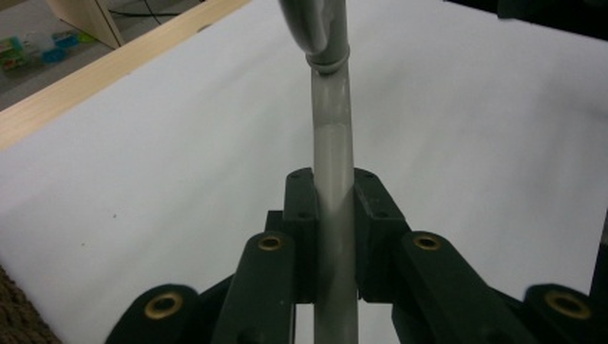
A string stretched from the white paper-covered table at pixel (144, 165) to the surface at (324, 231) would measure 26.7 centimeters.
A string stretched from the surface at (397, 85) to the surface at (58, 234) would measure 37.0 centimeters.
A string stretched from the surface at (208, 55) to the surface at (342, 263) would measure 39.0 centimeters.
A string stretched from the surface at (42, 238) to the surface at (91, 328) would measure 9.7 centimeters.
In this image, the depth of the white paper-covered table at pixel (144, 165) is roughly 30.2 centimeters.
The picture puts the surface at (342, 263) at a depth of 8.7 centimeters.
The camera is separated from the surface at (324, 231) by 9.1 centimeters.
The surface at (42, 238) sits 25.9 centimeters from the camera.
